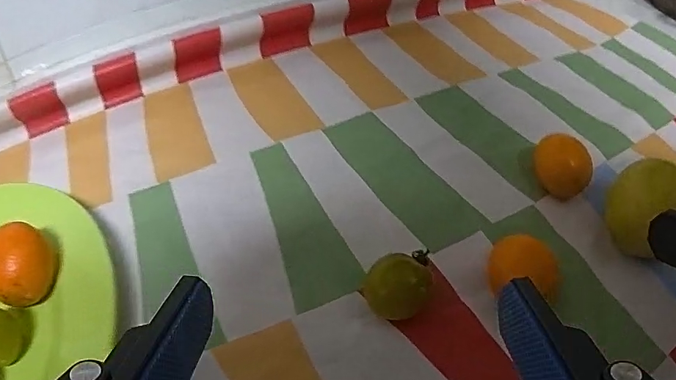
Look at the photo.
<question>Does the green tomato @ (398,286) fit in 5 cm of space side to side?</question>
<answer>Yes.</answer>
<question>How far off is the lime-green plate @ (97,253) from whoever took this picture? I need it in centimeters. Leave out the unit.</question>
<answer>18.8</answer>
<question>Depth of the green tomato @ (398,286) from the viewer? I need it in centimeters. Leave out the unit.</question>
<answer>17.4</answer>
